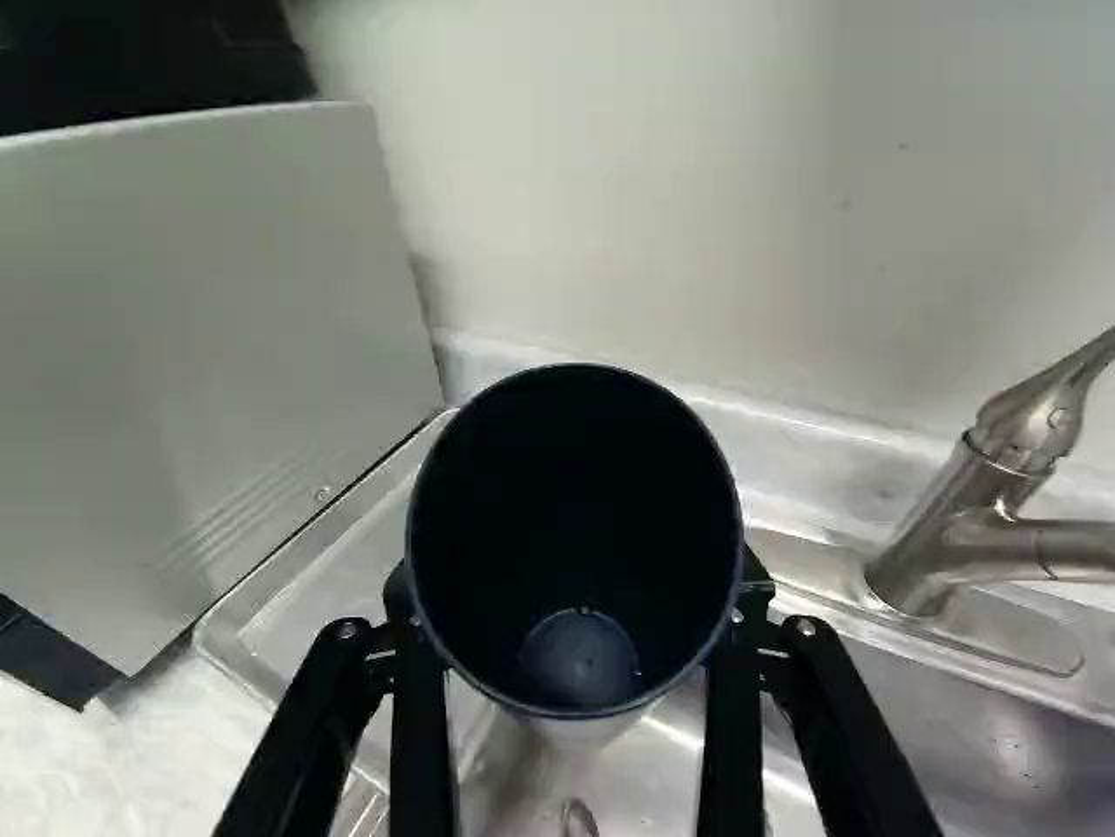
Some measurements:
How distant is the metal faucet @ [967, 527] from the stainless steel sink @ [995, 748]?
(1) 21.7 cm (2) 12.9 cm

1

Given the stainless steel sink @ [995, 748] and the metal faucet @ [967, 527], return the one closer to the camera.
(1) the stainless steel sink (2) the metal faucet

2

